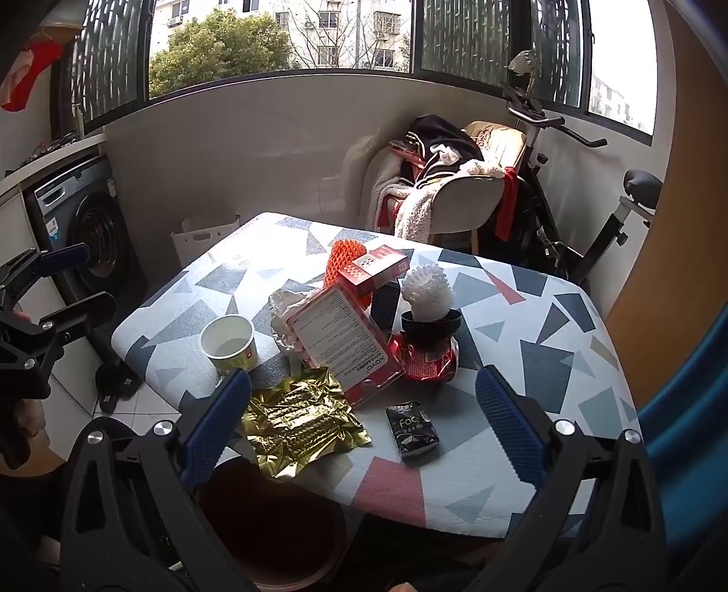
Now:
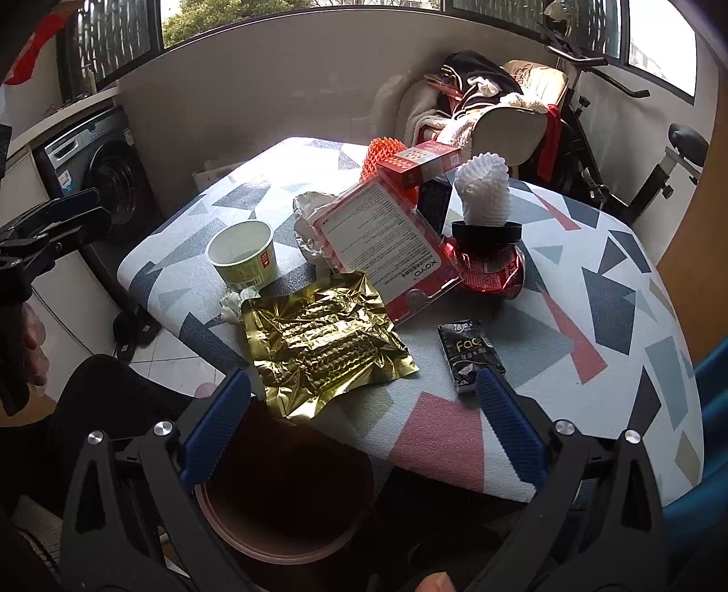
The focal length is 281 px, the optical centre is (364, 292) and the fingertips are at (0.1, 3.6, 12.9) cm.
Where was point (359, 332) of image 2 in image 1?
[325, 415]
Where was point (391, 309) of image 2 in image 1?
[349, 395]
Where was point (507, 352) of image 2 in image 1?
[443, 423]
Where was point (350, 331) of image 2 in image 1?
[318, 414]
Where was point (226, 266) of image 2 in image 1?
[218, 358]
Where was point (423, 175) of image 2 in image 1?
[375, 284]
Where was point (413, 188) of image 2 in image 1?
[367, 295]
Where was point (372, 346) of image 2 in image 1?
[335, 425]
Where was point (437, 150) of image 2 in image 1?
[387, 259]
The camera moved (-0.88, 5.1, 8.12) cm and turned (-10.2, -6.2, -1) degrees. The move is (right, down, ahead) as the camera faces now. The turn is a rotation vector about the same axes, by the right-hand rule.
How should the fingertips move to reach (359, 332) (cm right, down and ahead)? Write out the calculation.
Same point in image 1: (325, 415)
Lens distortion: too large to triangulate
Estimated depth ≈ 23.7 cm
Right of the camera = (x - centre x) × depth / focal length = (359 - 364) × 23.7 / 281 = -0.4 cm
Down from the camera = (y - centre y) × depth / focal length = (332 - 292) × 23.7 / 281 = 3.4 cm
Offset = (right, down, depth) - fingertips = (-0.4, 3.4, 23.7) - (0.1, 3.6, 12.9) = (-0.5, -0.2, 10.8) cm
Between the fingers? no
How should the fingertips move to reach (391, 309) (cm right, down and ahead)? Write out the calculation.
Same point in image 1: (349, 395)
Lens distortion: too large to triangulate
Estimated depth ≈ 27.0 cm
Right of the camera = (x - centre x) × depth / focal length = (391 - 364) × 27.0 / 281 = 2.6 cm
Down from the camera = (y - centre y) × depth / focal length = (309 - 292) × 27.0 / 281 = 1.6 cm
Offset = (right, down, depth) - fingertips = (2.6, 1.6, 27.0) - (0.1, 3.6, 12.9) = (2.5, -2.0, 14.1) cm
Between the fingers? no
